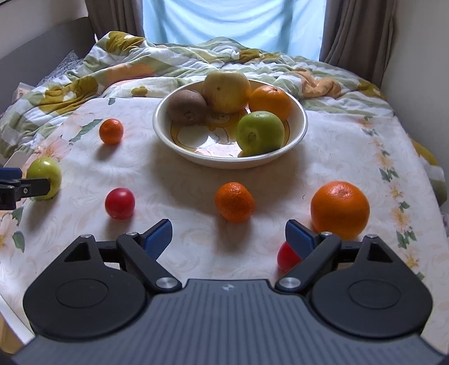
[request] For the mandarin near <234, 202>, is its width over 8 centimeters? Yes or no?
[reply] no
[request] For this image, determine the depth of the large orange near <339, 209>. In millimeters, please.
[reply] Depth: 155 millimeters.
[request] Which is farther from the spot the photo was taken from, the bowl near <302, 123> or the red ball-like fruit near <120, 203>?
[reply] The bowl, it's more distant.
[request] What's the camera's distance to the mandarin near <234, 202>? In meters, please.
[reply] Estimated at 0.174 meters.
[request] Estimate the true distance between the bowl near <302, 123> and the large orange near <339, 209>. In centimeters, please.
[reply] Somewhere around 12.6 centimeters.
